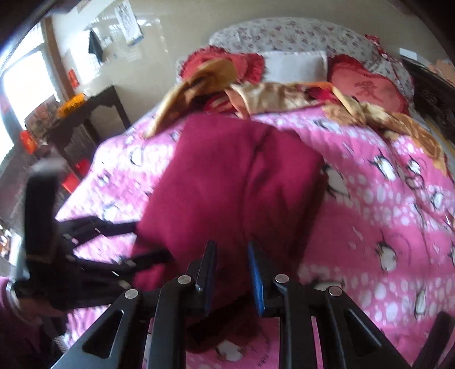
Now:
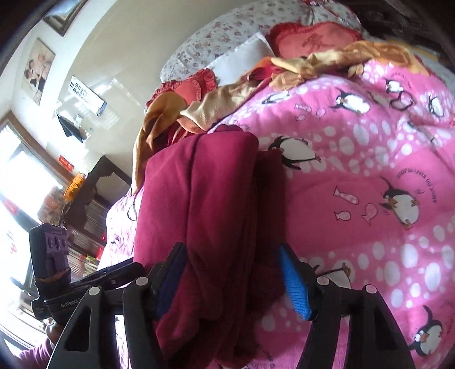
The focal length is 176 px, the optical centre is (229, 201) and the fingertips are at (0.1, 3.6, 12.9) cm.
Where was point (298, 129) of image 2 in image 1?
[340, 165]
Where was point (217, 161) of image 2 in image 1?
[286, 163]
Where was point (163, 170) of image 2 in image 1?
[220, 138]
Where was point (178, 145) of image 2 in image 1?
[241, 123]
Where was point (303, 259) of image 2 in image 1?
[314, 265]
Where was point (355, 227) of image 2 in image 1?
[356, 257]
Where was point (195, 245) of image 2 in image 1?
[251, 224]
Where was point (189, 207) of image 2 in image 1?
[247, 187]
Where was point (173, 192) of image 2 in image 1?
[228, 164]
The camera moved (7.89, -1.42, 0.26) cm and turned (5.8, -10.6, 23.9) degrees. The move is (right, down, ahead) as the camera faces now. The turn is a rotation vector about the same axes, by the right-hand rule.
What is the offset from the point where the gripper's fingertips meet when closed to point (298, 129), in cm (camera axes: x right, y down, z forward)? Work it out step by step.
Match in image 1: (340, 165)
Lens distortion: too large to triangulate
Estimated depth ≈ 18.3 cm
Right of the camera ≈ 8.1 cm
Down from the camera ≈ -8.5 cm
From the fingertips = (right, down, depth) − fingertips = (8.1, -8.5, 18.3) − (0.1, 3.6, 12.9) = (8.0, -12.1, 5.4) cm
Between the fingers? no
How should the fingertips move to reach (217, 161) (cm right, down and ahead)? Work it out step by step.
Match in image 1: (286, 163)
Lens distortion: small
With the camera's turn undone = (286, 163) rotated by (-5.8, 10.6, -23.9) degrees = (304, 151)
Shift in x = 304 − 217 = 87 px
Pixels from centre = 304 − 229 = 75 px
Depth = (focal length × move right − pixels from centre × move ahead) ÷ shift = (176 × 7.89 − 75 × 0.26) ÷ 87 = (1388.64 − 19.5) ÷ 87 = 1369.14 ÷ 87 = 15.7 cm
Right of the camera = (x − centre x) × depth ÷ focal length = (217 − 229) × 15.7 ÷ 176 = -1.1 cm
Down from the camera = (y − centre y) × depth ÷ focal length = (161 − 201) × 15.7 ÷ 176 = -3.6 cm
From the fingertips = (right, down, depth) − fingertips = (-1.1, -3.6, 15.7) − (0.1, 3.6, 12.9) = (-1.2, -7.2, 2.8) cm
Between the fingers? no
